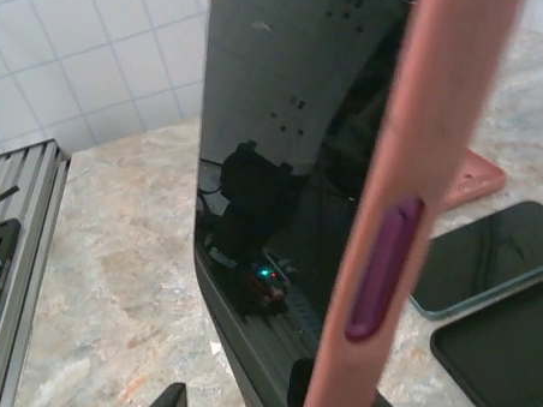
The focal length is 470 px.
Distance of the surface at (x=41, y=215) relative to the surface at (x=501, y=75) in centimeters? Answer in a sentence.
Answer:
The distance of the surface at (x=501, y=75) from the surface at (x=41, y=215) is about 60.9 cm.
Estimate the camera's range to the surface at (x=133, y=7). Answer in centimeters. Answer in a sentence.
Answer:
The picture puts the surface at (x=133, y=7) at a depth of 65.8 cm.
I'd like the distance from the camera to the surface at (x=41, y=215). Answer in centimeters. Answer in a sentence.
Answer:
The camera sees the surface at (x=41, y=215) at a depth of 57.2 cm.
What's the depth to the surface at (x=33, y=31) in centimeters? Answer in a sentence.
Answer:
The picture puts the surface at (x=33, y=31) at a depth of 64.3 cm.
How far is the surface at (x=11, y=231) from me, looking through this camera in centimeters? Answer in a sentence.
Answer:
The surface at (x=11, y=231) is at a depth of 53.2 cm.
